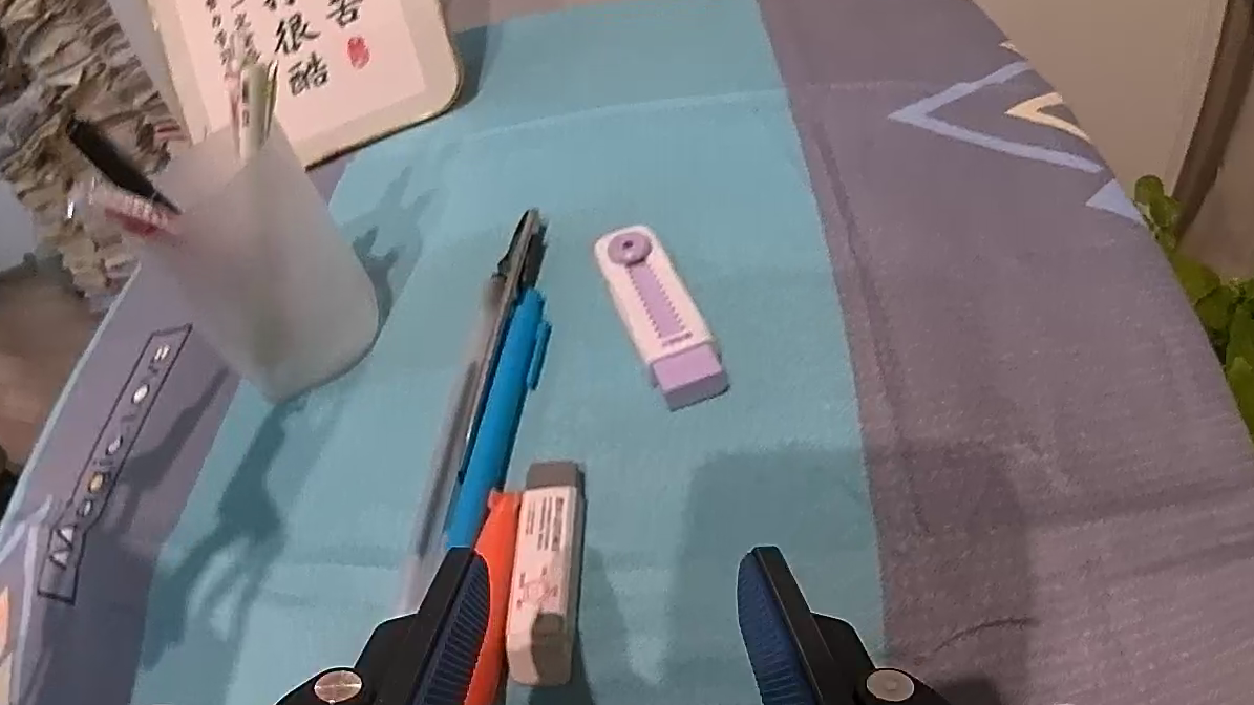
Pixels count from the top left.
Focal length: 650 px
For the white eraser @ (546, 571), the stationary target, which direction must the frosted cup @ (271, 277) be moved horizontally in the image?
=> Right
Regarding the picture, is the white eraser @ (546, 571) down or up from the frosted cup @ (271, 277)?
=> Down
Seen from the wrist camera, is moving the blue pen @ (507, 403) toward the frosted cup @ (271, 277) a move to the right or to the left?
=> Left
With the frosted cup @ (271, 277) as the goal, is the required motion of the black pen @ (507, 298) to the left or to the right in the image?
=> Left
